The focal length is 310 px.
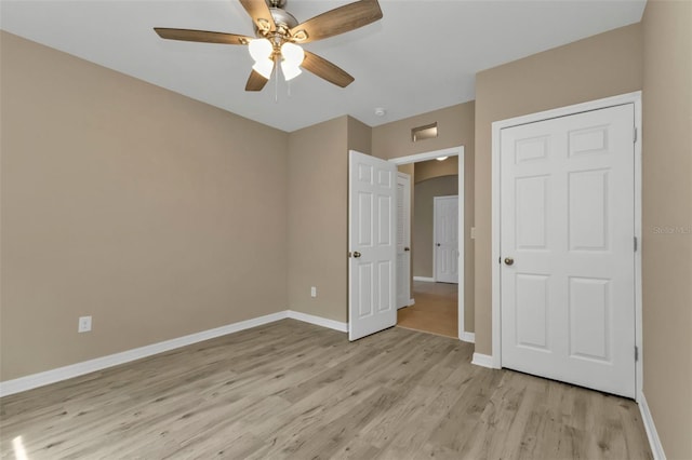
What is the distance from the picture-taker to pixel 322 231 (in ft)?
13.2

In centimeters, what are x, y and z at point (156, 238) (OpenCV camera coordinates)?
(-191, 8, 308)

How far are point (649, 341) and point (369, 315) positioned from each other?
2353 millimetres

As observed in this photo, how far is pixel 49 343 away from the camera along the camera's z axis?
242cm

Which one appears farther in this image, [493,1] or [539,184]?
[539,184]

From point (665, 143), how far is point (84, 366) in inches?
169

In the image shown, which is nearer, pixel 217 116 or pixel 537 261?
pixel 537 261

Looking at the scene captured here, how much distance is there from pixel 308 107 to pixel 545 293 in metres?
3.02

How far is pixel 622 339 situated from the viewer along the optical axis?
2174 millimetres

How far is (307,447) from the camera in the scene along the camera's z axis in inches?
67.3

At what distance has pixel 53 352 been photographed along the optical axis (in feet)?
8.01

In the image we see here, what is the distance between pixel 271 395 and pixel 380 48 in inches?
110

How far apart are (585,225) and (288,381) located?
8.55 ft

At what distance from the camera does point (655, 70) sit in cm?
177

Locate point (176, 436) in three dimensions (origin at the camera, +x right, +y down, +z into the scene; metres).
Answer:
(-0.99, 1.22, 1.80)

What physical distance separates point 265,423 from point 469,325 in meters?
2.35

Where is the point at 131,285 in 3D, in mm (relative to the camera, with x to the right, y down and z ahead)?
(-2022, 525, 2887)

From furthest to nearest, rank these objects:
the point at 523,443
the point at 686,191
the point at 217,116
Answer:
the point at 217,116
the point at 523,443
the point at 686,191

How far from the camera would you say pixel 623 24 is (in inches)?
85.3

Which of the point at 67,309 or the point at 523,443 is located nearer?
the point at 523,443

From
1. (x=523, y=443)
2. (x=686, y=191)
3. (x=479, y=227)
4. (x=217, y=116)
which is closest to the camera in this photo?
(x=686, y=191)

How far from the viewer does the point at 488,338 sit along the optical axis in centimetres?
273

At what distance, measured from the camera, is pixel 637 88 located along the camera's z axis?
216cm
